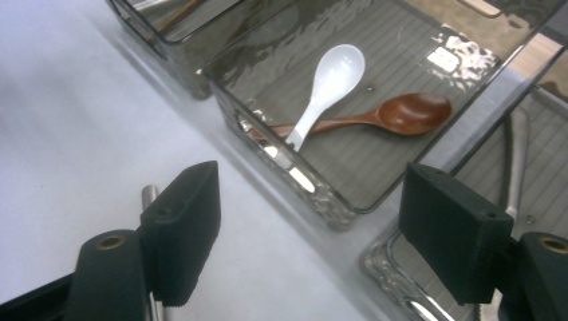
What's the camera's distance to the wooden spoon seen at (381, 115)? In m, please.
0.26 meters.
Depth to the white spoon seen at (330, 91), please. In m, please.
0.27 meters.
If I'm looking through this camera, how far away is the surface at (307, 98)? In m, please.
0.29 meters.
Checking: how far is the white spoon seen at (330, 91) from the wooden spoon seen at (381, 115)? In m, please.
0.05 meters.
So how far away from us is the surface at (62, 60) in this picture? In m, please.
0.31 meters.
How far does the surface at (500, 88) lie from the point of view of this shot? In m, please.
0.28 meters.
